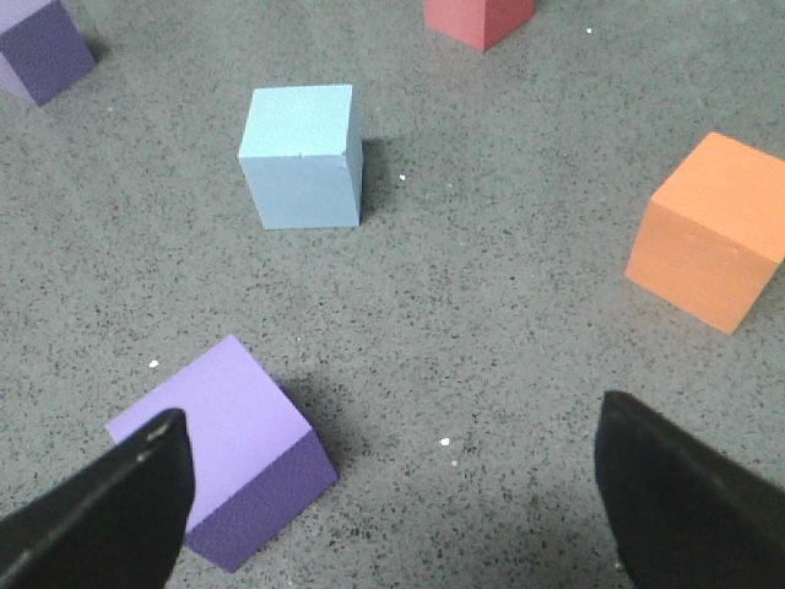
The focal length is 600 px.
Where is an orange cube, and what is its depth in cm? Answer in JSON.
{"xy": [708, 232], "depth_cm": 27.4}
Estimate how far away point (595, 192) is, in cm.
37.3
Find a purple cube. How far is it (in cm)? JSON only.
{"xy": [227, 448], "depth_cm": 23.4}
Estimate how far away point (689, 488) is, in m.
0.085
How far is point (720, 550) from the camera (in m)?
0.077
